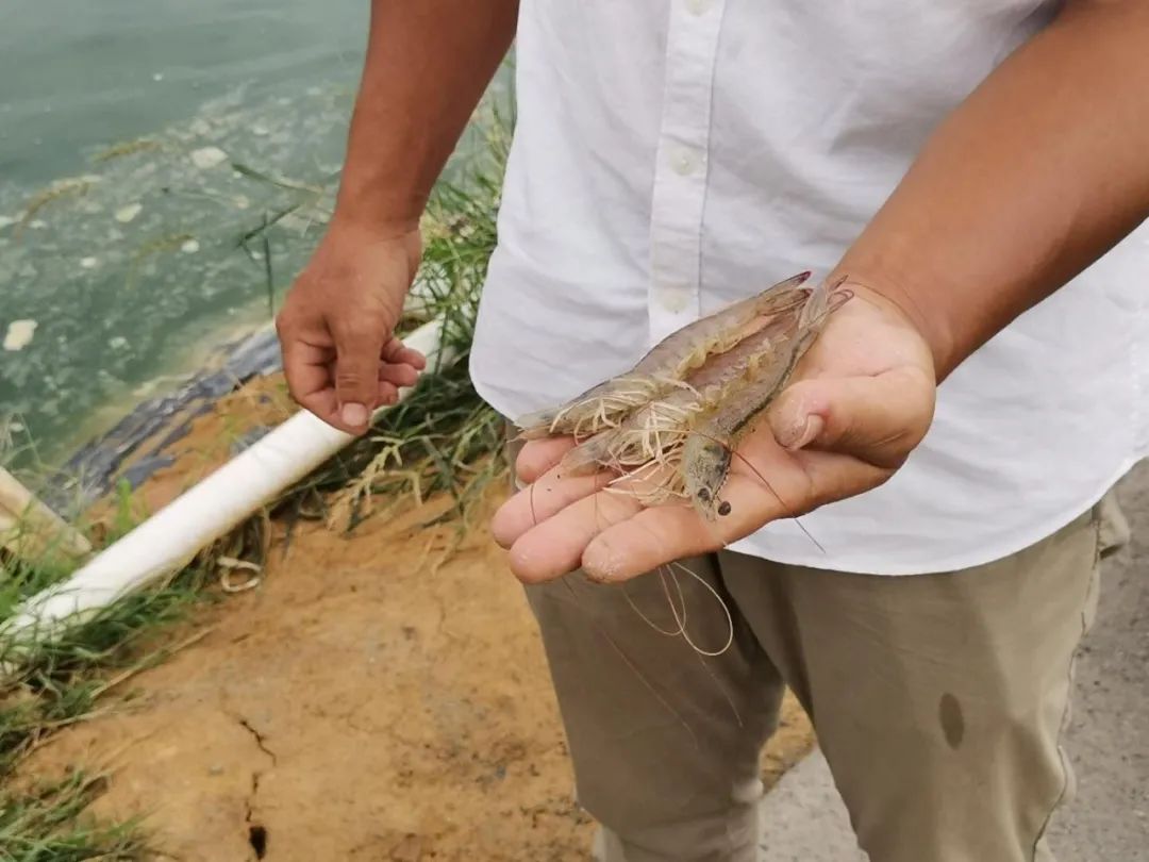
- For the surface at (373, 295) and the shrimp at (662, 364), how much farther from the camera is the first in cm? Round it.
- around 14 cm
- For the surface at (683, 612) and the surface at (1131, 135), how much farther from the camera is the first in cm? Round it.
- around 18 cm
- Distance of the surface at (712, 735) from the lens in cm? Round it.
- around 78 cm
